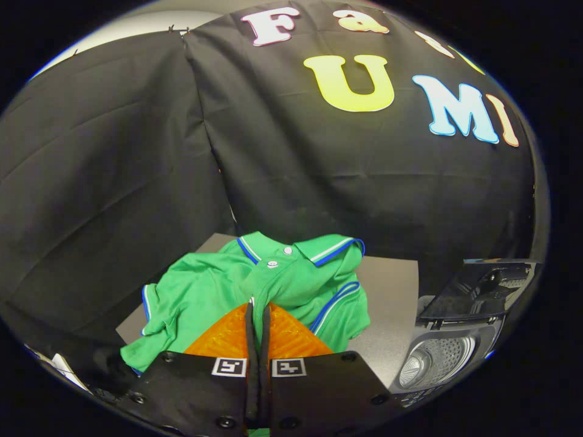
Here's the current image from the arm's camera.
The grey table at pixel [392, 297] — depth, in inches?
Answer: Depth: 8.1 in.
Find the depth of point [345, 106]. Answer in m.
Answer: Point [345, 106] sits about 0.566 m away.
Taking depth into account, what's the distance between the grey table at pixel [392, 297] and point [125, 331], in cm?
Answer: About 40.8 cm.
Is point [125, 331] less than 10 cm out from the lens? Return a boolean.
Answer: False
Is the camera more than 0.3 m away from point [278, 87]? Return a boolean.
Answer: True
